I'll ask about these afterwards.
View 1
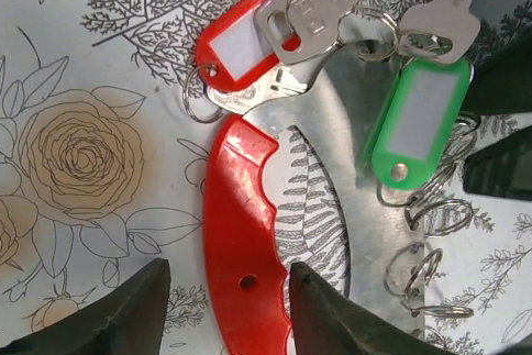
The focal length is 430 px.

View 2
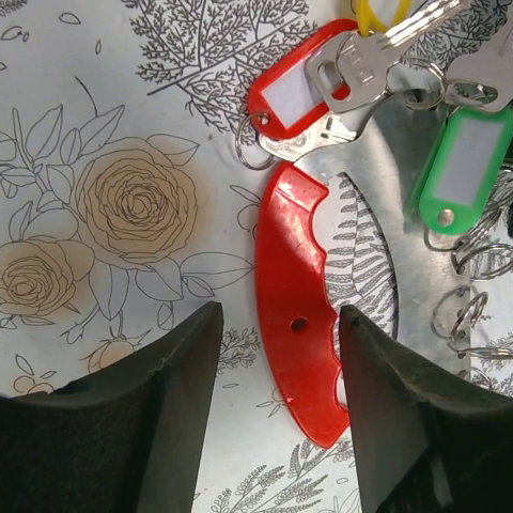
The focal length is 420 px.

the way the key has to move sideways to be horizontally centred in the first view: left.
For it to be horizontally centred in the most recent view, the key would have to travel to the left.
